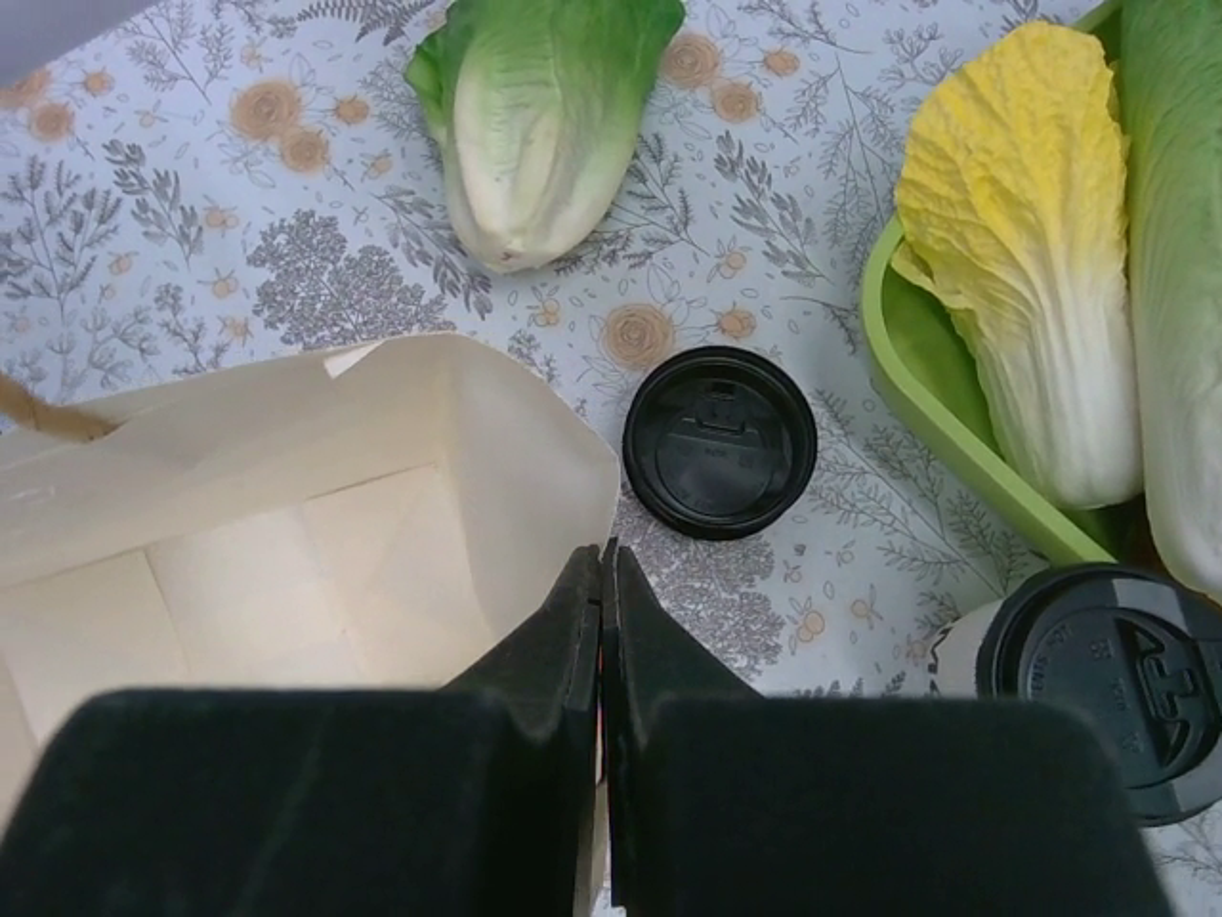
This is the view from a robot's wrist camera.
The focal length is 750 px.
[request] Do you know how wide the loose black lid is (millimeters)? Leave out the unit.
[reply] 98
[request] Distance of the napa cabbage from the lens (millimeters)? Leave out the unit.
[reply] 311
